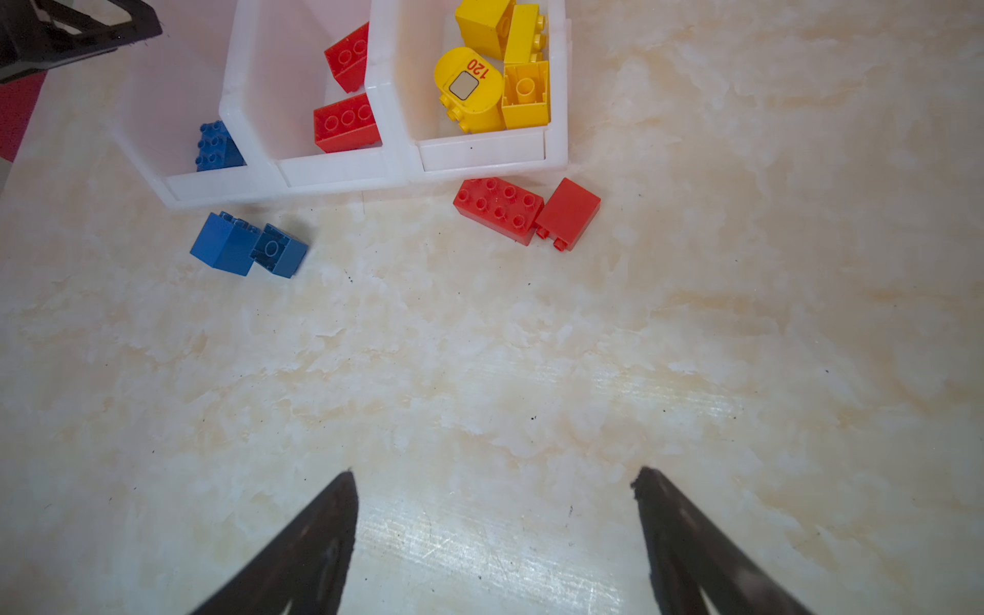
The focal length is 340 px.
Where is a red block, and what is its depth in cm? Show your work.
Position in the image: (500, 206)
Edges: (460, 189), (533, 221)
Size in pixels = √((533 − 460)² + (221 − 189)²) = 80 px
Real size ≈ 6.1 cm
Distance from the camera = focal length × real size ÷ size in pixels = 340 × 6.1 ÷ 80 = 25.9 cm
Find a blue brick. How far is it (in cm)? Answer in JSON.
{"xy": [220, 155], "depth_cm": 32.2}
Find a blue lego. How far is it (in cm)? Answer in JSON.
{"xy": [227, 238], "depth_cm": 29.5}
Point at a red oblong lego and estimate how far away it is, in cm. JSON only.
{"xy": [346, 54], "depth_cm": 31.0}
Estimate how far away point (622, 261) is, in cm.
25.1
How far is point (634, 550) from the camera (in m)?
0.22
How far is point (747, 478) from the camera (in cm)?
21.1
